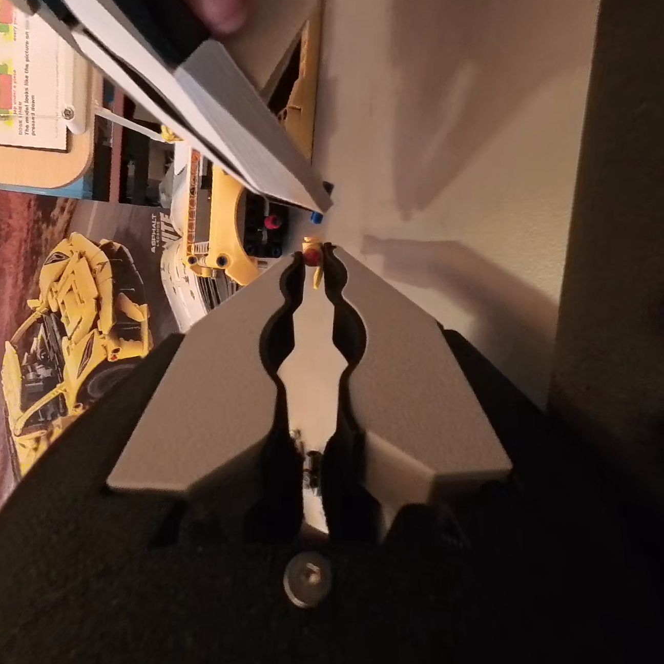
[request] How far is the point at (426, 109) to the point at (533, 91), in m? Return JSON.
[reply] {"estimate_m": 0.043}
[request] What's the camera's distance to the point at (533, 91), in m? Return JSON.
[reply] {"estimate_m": 0.104}
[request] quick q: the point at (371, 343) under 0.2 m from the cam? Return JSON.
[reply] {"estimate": true}
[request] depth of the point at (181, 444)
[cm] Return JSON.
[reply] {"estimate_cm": 7.1}
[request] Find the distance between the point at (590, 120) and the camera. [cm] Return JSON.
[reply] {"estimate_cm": 7.7}
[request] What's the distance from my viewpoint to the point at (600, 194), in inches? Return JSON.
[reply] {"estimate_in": 3.0}
